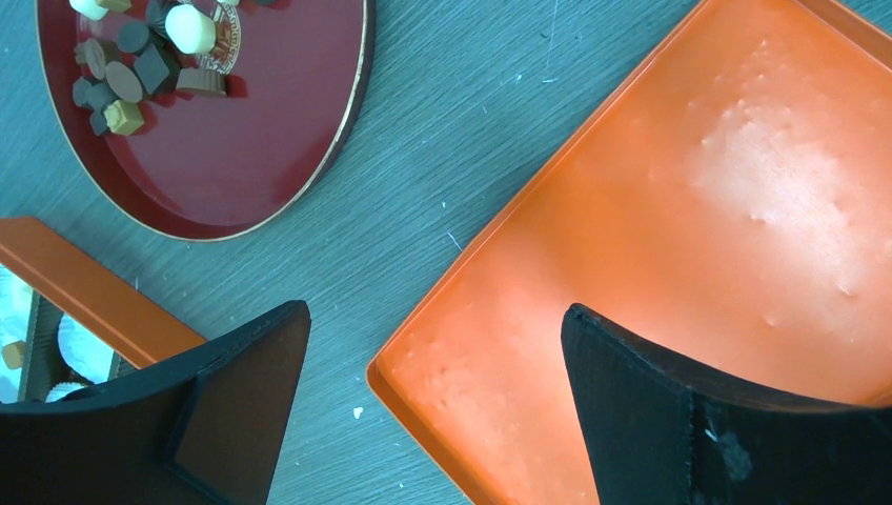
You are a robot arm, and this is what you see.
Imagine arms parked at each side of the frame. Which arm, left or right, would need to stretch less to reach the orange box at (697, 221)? right
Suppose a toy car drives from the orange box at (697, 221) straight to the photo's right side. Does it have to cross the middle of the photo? no
